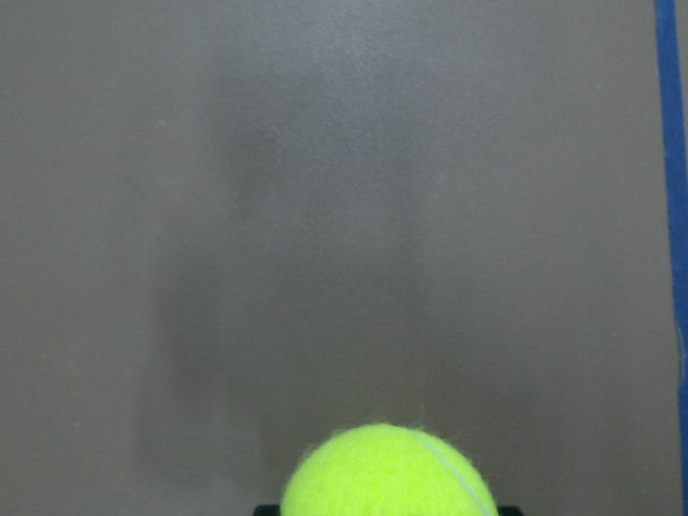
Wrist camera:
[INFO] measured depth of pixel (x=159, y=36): 21.1 centimeters.
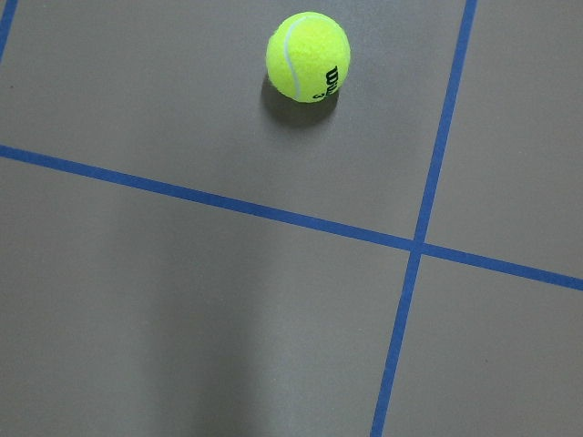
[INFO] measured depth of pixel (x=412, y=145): 37.6 centimeters.
